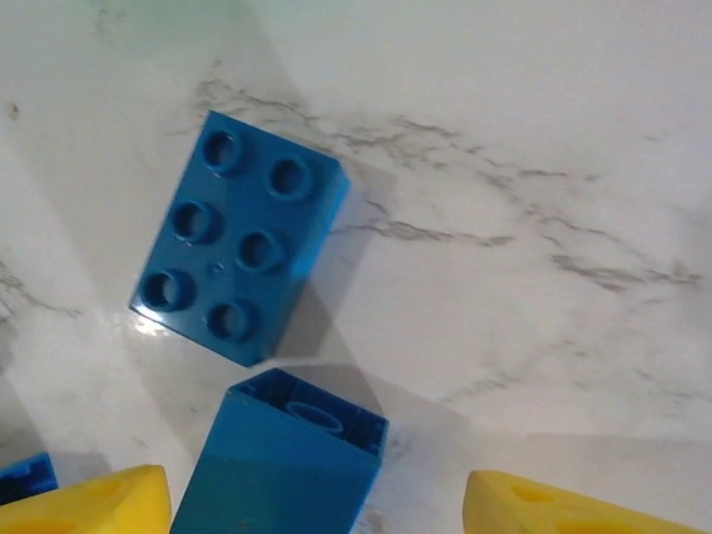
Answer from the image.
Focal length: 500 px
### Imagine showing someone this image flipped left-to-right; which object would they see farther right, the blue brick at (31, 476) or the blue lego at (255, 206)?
The blue brick.

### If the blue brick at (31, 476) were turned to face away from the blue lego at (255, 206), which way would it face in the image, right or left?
Left.

